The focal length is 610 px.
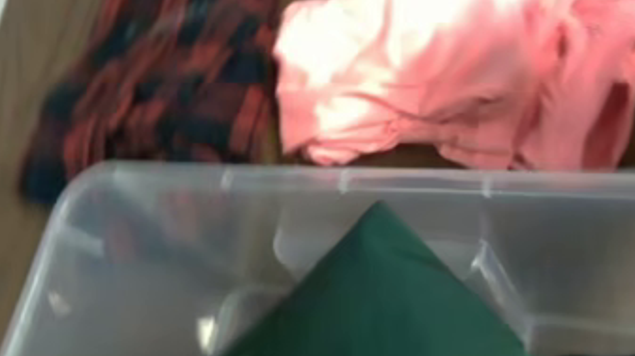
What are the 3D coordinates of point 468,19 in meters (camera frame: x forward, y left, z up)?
(0.349, -0.085, 0.089)

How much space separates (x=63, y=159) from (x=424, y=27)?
25.3cm

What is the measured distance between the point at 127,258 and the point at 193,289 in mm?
48

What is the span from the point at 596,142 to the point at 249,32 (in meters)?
0.23

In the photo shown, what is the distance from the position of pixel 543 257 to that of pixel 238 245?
12.9cm

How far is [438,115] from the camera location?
1.110ft

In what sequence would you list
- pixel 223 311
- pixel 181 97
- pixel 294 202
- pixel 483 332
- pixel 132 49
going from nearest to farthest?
pixel 483 332 < pixel 294 202 < pixel 223 311 < pixel 181 97 < pixel 132 49

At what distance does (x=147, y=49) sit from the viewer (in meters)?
0.44

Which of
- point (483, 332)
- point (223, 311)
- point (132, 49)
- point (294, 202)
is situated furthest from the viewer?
point (132, 49)

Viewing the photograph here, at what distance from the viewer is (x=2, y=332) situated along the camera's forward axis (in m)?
0.44

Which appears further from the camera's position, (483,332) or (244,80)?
(244,80)

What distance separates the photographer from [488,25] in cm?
33.9

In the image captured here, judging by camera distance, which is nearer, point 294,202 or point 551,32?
point 294,202

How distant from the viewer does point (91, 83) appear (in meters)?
0.43

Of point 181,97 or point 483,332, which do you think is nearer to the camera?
point 483,332

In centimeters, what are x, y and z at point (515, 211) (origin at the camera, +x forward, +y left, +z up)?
(20.7, -6.6, -1.1)

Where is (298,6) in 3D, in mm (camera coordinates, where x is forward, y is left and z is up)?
(404, 13, 113)

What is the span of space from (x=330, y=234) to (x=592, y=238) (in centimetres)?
9.4

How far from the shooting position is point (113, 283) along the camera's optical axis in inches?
11.78

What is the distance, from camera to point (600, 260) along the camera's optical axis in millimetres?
227

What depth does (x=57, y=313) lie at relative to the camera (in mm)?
277

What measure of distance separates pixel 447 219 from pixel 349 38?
19.3cm

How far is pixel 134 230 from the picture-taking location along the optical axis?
0.28 metres
